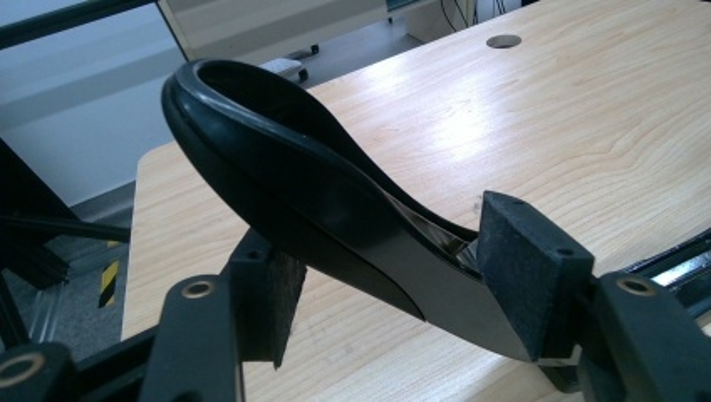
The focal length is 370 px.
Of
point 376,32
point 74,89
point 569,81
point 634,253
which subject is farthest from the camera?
point 376,32

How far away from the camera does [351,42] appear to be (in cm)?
217.7

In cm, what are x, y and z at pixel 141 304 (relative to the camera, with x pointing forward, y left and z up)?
(31.8, 18.9, -9.1)

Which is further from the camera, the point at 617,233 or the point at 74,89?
the point at 74,89

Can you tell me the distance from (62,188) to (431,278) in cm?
168.3

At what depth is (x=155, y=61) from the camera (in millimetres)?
1224

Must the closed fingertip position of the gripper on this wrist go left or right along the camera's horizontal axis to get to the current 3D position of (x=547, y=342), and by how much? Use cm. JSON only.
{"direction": "right", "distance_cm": 3.0}

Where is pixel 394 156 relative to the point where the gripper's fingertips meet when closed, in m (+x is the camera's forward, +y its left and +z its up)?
(0.281, -0.032, 0.055)

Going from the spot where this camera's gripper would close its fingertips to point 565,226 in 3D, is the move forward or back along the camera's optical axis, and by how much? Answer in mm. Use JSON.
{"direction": "forward", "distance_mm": 174}

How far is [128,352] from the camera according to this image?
62 millimetres

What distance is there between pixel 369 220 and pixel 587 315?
0.045 meters

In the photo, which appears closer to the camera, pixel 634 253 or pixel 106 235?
pixel 634 253

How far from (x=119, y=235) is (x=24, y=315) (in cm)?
36.5

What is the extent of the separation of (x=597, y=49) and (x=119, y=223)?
5.124ft

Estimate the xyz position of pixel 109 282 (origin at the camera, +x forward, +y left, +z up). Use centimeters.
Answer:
(119.7, 81.7, -27.0)

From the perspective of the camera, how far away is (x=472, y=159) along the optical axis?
36.7 centimetres

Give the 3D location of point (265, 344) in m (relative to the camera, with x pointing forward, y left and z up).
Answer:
(0.076, 0.019, -0.030)

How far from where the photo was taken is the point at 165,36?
119.4 centimetres

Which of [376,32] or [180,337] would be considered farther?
[376,32]

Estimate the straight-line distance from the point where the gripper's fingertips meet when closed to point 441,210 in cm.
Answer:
22.3

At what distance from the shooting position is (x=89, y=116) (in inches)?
48.98

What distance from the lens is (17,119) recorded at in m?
1.163

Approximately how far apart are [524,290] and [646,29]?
58.3cm

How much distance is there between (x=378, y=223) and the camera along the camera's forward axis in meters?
0.077

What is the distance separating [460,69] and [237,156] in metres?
0.500

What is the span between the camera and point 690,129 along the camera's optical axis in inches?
13.21

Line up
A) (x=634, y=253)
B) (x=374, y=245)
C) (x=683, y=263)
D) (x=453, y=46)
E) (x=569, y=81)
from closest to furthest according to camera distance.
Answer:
1. (x=374, y=245)
2. (x=683, y=263)
3. (x=634, y=253)
4. (x=569, y=81)
5. (x=453, y=46)
